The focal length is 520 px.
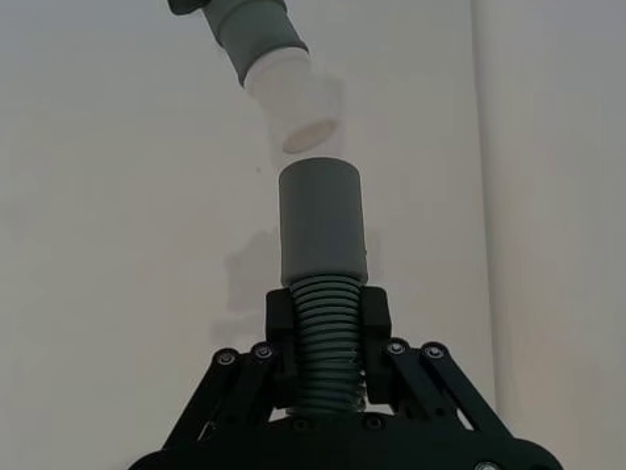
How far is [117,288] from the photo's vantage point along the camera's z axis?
0.247m

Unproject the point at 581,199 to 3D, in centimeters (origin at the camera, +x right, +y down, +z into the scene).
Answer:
(16.8, -2.2, 32.3)

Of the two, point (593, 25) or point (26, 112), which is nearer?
point (26, 112)

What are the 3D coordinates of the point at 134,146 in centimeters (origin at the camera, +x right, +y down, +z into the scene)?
(-9.0, -4.4, 25.9)

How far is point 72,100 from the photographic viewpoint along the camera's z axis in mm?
252

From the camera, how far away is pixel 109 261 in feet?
0.810

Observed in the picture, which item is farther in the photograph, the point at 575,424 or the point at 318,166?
the point at 575,424

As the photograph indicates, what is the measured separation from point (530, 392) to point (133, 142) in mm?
284

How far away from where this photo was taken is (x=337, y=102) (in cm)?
30.7

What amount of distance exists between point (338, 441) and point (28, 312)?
179 millimetres

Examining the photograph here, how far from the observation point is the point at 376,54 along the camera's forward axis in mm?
321

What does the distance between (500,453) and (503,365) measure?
0.796 ft

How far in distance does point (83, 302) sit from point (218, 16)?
149 mm

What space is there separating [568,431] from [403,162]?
0.203 meters

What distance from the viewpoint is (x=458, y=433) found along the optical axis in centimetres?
11.5

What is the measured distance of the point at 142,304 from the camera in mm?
250

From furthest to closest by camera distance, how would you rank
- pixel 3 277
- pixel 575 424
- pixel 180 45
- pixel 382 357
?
pixel 575 424 → pixel 180 45 → pixel 3 277 → pixel 382 357

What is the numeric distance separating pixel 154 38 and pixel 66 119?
0.208 feet

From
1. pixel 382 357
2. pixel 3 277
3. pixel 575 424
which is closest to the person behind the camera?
pixel 382 357

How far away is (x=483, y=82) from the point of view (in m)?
0.347

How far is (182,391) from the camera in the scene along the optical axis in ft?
0.821

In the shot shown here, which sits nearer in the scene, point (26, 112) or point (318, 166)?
point (318, 166)

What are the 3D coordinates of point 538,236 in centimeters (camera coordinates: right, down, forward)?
(14.4, 0.1, 33.1)
